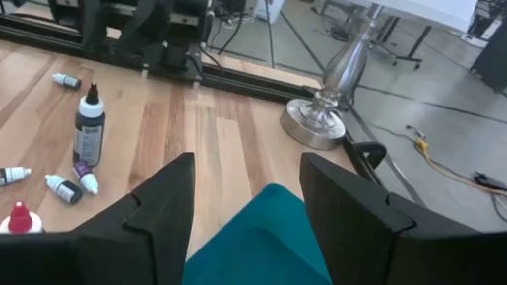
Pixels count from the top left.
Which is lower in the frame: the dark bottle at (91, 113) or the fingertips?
The fingertips.
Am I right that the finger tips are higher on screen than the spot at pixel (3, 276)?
Yes.
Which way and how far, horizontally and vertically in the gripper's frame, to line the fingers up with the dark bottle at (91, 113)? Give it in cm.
Left 15.8 centimeters / down 8.0 centimeters.
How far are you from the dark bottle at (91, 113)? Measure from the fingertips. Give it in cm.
Approximately 30.6 centimeters.
